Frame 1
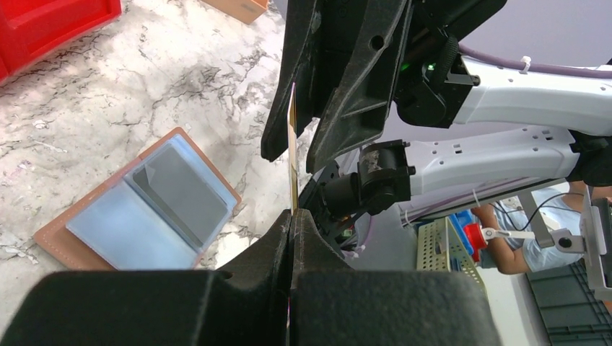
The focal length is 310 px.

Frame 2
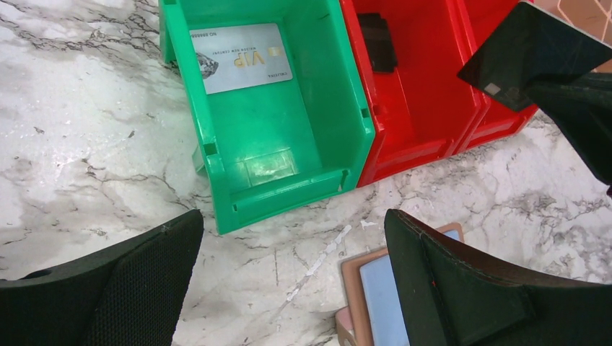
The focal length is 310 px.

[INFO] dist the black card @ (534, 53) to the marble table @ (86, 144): 30 cm
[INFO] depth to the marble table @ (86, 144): 22 cm
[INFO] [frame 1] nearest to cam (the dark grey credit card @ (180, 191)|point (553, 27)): the dark grey credit card @ (180, 191)
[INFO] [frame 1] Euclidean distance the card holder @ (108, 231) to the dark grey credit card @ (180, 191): 7 cm
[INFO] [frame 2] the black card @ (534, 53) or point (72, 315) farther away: the black card @ (534, 53)
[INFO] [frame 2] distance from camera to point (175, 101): 25 cm
